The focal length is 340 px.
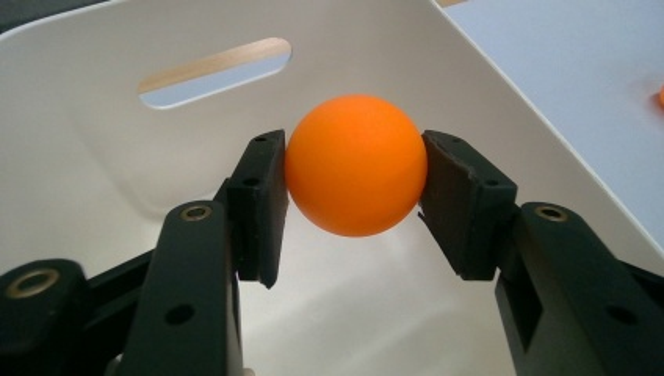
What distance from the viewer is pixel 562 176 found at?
0.120 m

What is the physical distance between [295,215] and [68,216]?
0.441 ft

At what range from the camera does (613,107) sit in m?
0.314

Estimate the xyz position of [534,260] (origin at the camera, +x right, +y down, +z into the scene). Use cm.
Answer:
(4.1, 1.5, 6.8)

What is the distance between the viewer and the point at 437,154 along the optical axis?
10.0cm

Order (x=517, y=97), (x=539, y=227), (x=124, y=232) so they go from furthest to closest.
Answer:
(x=124, y=232), (x=517, y=97), (x=539, y=227)

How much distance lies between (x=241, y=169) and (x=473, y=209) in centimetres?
5.9

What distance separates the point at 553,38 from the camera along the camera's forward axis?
34.9 cm

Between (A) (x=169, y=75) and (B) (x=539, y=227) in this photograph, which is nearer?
(B) (x=539, y=227)

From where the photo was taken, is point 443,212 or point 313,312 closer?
point 443,212

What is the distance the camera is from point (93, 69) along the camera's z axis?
14.7 cm

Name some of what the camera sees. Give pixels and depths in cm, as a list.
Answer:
- orange ball (356, 165): 9.7 cm
- white bin (96, 179): 18.4 cm
- slot handle (213, 71): 30.9 cm

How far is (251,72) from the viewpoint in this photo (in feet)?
1.012

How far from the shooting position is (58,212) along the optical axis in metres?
0.172

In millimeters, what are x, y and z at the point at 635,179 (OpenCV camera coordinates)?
(254, -8, 283)

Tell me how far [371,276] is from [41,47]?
209mm

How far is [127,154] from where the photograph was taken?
0.627 feet

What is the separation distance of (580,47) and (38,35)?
1.422 ft
